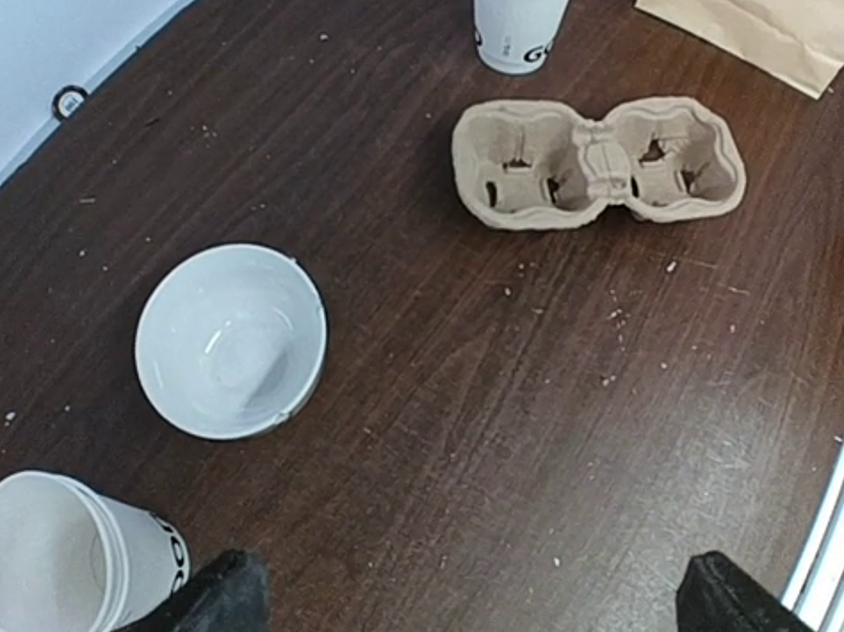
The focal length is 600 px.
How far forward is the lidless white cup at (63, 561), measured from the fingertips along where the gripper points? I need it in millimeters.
The lidless white cup at (63, 561) is 90 mm ahead.
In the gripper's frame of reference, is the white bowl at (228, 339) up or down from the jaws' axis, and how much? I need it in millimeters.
The up/down move of the end effector in its own frame that lines it up with the white bowl at (228, 339) is 99 mm down.
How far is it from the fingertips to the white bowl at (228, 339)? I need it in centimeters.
About 31.5 cm.
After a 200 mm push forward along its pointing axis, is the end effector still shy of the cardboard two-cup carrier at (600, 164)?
yes
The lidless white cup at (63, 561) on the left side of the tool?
yes
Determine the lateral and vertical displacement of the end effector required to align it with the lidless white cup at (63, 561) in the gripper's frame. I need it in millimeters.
The sideways and vertical offset from the gripper's axis to the lidless white cup at (63, 561) is 210 mm to the left and 143 mm down.
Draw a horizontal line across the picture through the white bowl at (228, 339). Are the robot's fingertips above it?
No.
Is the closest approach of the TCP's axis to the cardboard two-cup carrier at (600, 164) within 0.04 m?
no
